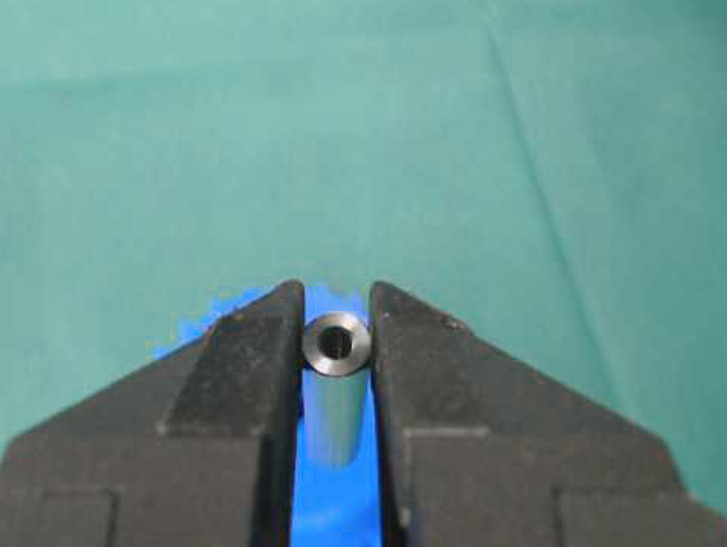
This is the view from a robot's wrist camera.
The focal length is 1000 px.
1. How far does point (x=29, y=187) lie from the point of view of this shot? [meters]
0.318
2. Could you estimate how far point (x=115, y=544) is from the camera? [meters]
0.079
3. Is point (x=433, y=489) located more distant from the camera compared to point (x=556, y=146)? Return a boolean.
False
